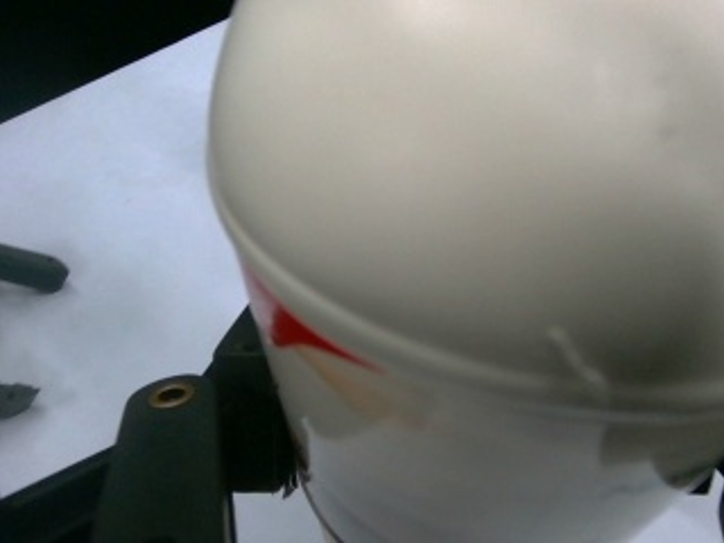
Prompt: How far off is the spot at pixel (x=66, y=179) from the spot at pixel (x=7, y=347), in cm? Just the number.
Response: 13.7

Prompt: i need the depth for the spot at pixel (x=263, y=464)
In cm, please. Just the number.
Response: 7.8

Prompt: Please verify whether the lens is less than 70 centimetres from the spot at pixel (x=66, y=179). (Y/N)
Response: Y

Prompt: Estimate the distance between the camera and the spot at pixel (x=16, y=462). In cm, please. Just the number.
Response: 25.8

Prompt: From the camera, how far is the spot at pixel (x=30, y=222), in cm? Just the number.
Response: 35.6

